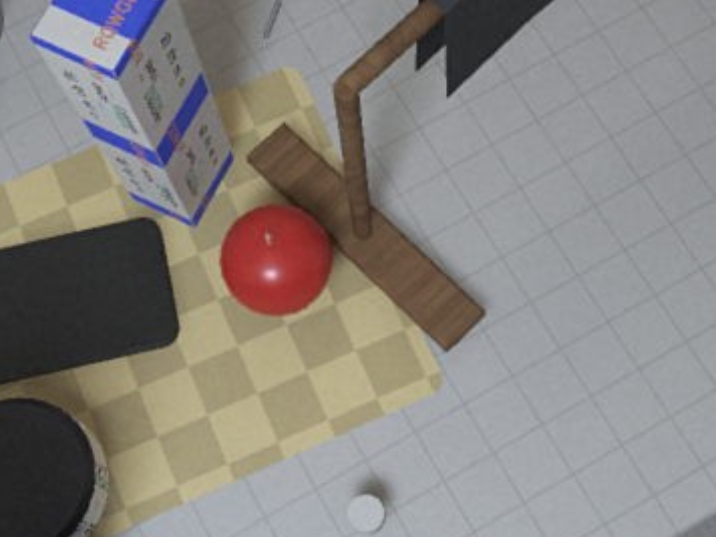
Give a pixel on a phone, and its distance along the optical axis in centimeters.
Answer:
(29, 310), 62.7 centimeters

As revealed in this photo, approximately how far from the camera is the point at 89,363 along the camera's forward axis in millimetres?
620

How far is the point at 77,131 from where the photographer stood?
2.195 feet

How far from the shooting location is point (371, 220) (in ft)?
1.999

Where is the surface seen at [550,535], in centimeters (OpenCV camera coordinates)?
(10.0, 13.9, 58.4)

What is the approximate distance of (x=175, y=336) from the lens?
24.50 inches

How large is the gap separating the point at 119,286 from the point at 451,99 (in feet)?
0.716

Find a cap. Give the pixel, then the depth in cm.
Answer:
[367, 515], 57.1 cm

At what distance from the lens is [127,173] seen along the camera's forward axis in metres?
0.607

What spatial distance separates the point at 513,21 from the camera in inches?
20.95

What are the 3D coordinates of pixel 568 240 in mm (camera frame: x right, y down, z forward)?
(117, -16, 634)

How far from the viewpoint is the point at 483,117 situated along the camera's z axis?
25.99 inches

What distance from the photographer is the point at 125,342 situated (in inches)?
24.35
